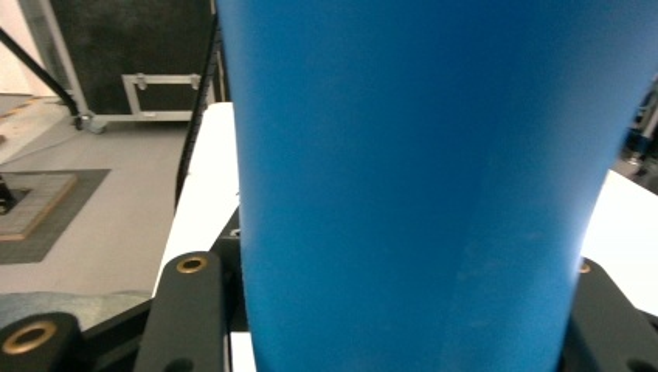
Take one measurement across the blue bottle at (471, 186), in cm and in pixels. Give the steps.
True size ≈ 5.8 cm
Opposite edges: (241, 186), (601, 186)
Size in the image = 601 - 241 = 360 px
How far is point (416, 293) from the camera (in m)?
0.053
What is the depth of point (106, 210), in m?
1.360
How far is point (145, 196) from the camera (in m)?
1.449
